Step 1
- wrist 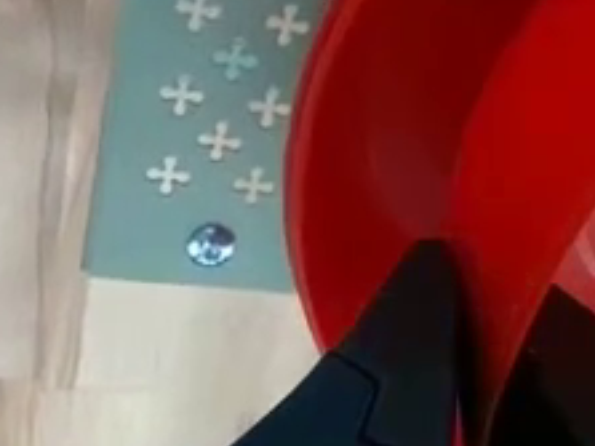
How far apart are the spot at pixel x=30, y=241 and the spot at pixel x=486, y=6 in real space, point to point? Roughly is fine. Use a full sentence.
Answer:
Taking depth into account, the spot at pixel x=30, y=241 and the spot at pixel x=486, y=6 are 23 centimetres apart.
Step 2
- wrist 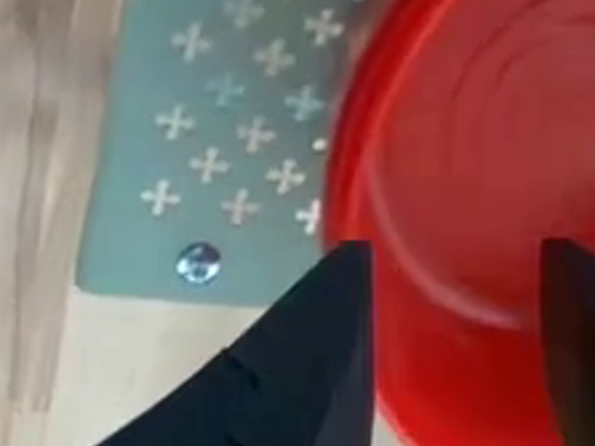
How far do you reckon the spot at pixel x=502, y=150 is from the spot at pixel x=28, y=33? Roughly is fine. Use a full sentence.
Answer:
As the crow flies, the spot at pixel x=502, y=150 to the spot at pixel x=28, y=33 is 18 centimetres.
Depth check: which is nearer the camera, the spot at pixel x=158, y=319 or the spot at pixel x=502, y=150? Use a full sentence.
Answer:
The nearer to the camera, of the spot at pixel x=158, y=319 and the spot at pixel x=502, y=150, is the spot at pixel x=502, y=150.
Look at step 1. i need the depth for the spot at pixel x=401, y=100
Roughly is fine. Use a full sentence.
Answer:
The camera is separated from the spot at pixel x=401, y=100 by 13 centimetres.
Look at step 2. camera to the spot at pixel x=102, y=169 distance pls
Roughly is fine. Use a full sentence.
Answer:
Looking through the camera, the spot at pixel x=102, y=169 is about 17 centimetres away.
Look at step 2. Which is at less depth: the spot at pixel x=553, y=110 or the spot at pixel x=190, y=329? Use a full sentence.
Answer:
Between the spot at pixel x=190, y=329 and the spot at pixel x=553, y=110, the nearer to the camera turns out to be the spot at pixel x=553, y=110.
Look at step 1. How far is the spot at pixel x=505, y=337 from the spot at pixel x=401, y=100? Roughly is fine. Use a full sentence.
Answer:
Between the spot at pixel x=505, y=337 and the spot at pixel x=401, y=100, the distance is 5 centimetres.
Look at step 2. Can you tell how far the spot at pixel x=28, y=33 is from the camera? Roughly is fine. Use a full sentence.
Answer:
The spot at pixel x=28, y=33 is at a depth of 29 centimetres.
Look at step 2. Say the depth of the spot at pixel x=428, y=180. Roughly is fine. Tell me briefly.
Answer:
The depth of the spot at pixel x=428, y=180 is 18 centimetres.
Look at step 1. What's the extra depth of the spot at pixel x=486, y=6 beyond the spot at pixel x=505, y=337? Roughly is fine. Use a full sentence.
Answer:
The additional distance from the camera to the spot at pixel x=486, y=6, beyond the spot at pixel x=505, y=337, is 4 centimetres.
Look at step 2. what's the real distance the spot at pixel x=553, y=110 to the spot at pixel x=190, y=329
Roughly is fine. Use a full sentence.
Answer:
The actual distance between the spot at pixel x=553, y=110 and the spot at pixel x=190, y=329 is close to 21 centimetres.
